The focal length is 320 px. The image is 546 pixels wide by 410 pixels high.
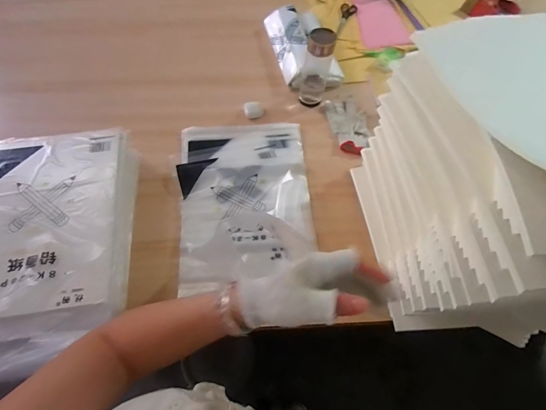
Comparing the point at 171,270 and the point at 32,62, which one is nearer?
the point at 171,270

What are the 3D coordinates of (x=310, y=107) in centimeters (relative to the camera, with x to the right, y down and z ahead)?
(10.2, -27.1, 90.1)

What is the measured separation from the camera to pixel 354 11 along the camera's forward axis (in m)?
1.04

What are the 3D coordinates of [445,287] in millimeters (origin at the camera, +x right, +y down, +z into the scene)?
(222, 107, 430)

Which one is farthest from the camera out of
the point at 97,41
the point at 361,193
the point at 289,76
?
the point at 97,41

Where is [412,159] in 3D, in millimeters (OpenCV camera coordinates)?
(215, -70, 512)

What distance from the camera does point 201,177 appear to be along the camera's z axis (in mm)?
743

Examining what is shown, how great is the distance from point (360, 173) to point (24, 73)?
101.5 cm

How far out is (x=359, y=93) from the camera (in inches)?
35.36

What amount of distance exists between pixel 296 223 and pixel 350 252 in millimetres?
345

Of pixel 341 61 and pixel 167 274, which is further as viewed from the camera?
pixel 341 61

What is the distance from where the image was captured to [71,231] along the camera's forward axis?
0.57m

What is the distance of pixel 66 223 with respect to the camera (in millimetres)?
578

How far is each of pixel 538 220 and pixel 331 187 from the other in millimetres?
457

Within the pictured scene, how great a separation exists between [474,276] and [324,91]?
0.65 metres

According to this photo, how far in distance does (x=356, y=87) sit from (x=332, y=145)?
20.5 cm

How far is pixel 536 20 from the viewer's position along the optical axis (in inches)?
17.89

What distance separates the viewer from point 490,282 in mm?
354

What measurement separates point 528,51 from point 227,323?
0.54m

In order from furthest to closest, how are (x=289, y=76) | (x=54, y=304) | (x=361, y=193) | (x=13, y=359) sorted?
(x=289, y=76), (x=361, y=193), (x=54, y=304), (x=13, y=359)

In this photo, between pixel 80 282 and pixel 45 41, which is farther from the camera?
pixel 45 41

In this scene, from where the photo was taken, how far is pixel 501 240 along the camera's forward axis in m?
0.34

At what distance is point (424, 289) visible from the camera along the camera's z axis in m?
0.48
